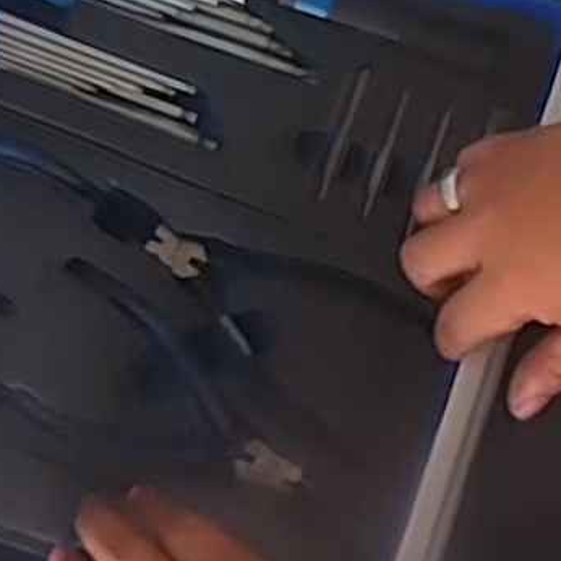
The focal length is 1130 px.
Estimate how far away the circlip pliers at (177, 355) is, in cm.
52.2
